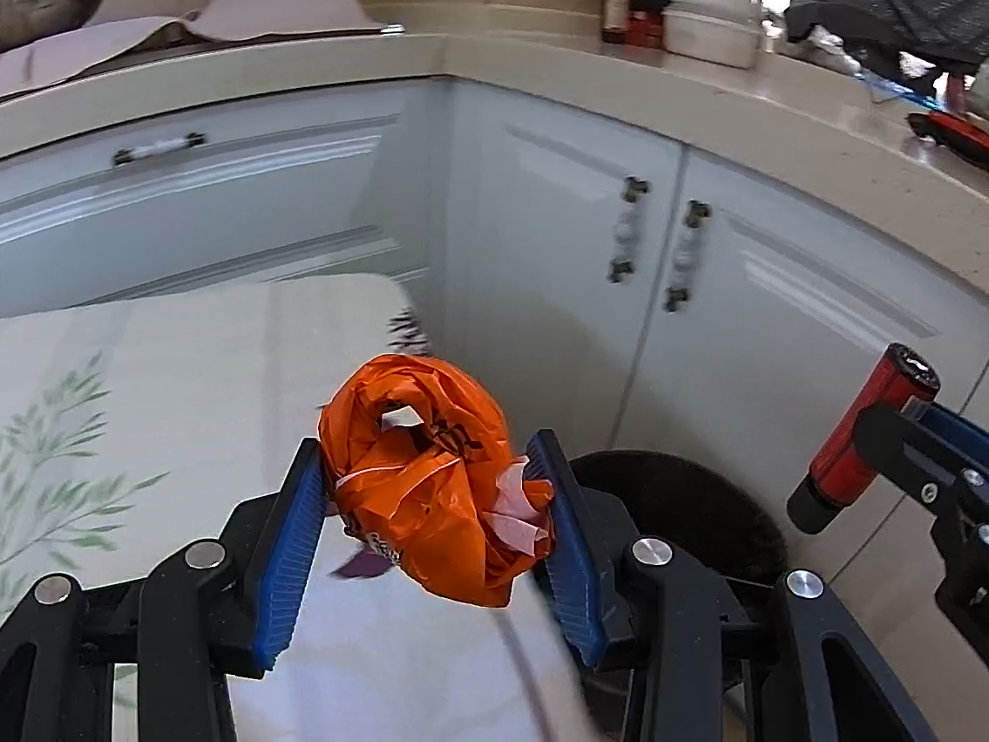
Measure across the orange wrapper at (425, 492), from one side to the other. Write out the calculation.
True size ~ 3.9 cm
Opposite edges: (378, 551), (497, 406)
Apparent size = sqrt((497 - 378)**2 + (551 - 406)**2) = 188 px
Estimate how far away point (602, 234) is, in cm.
57.9
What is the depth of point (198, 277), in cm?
67.6
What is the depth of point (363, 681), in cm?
17.4
